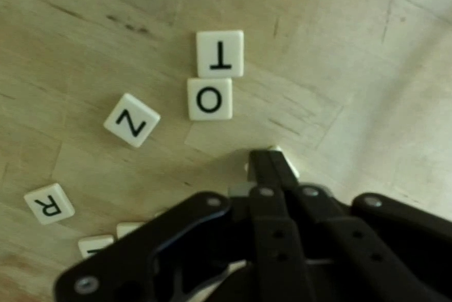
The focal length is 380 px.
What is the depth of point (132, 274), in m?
0.089
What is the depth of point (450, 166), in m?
0.173
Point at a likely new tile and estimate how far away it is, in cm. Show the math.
Pixel: (132, 120)
Edges: (114, 108), (150, 133)
Size in the image = sqrt((150 - 114)^2 + (133 - 108)^2) = 44 px
Actual size: about 1.9 cm
Distance from the camera = focal length * actual size / size in the image = 380 * 1.9 / 44 = 16.4 cm
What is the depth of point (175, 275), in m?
0.105
